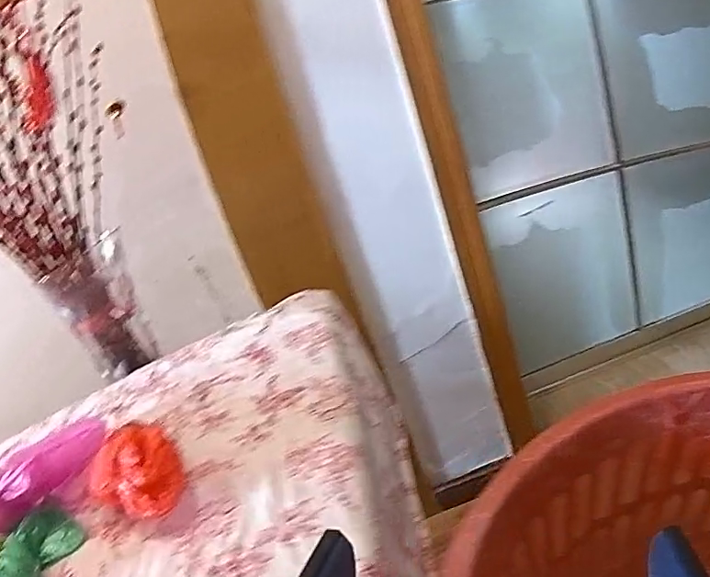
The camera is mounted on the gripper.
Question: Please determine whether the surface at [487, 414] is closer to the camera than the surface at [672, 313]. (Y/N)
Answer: Y

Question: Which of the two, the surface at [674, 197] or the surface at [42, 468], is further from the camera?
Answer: The surface at [674, 197]

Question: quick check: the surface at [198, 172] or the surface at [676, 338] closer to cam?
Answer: The surface at [198, 172]

